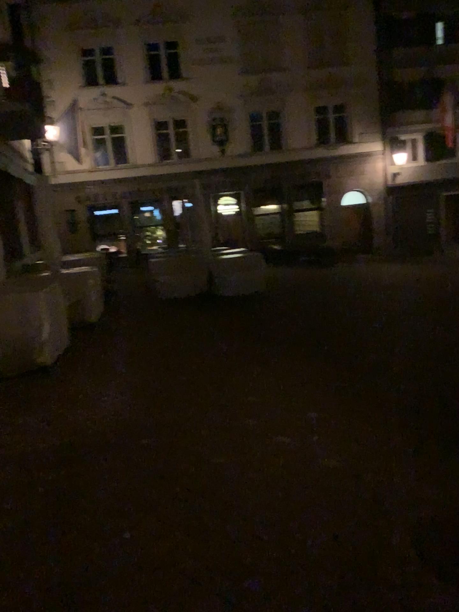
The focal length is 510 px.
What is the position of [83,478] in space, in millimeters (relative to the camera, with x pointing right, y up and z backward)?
(-909, -1123, -3191)

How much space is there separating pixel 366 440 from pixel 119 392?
7.57ft

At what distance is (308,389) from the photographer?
4746mm

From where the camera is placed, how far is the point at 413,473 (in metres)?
3.18

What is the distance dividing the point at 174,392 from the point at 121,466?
1476 millimetres

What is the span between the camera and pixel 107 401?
453 cm

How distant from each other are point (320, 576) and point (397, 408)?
2193 millimetres

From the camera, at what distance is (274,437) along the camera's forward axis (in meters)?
3.74

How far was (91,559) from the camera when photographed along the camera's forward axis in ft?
7.95

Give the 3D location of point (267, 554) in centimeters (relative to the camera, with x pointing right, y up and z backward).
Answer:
(19, -122, -243)

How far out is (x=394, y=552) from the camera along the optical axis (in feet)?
7.93

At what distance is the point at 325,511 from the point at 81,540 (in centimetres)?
129

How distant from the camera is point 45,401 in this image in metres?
4.54

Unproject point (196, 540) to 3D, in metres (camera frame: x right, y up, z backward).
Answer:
(-0.16, -1.21, -2.55)

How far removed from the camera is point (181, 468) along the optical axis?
10.8 feet

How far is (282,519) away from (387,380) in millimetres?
2506

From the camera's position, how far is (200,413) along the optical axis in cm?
423
